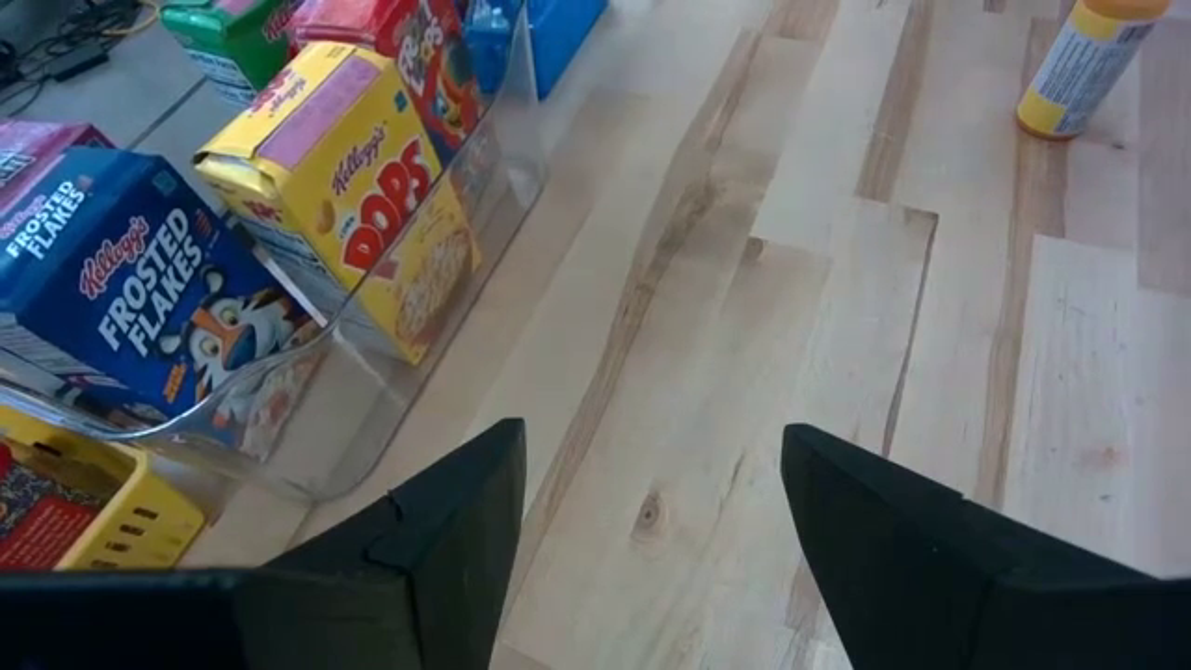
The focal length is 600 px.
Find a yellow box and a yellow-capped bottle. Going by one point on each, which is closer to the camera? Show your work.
Yellow box: pixel (321, 166), depth ≈ 20.7 cm
Yellow-capped bottle: pixel (1089, 38), depth ≈ 28.1 cm
Compare the depths: 20.7 < 28.1
Closer to the camera: yellow box
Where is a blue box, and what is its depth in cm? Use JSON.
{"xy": [146, 308], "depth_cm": 21.3}
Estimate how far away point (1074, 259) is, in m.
0.29
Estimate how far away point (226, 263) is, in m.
0.24
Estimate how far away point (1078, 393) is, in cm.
25.2
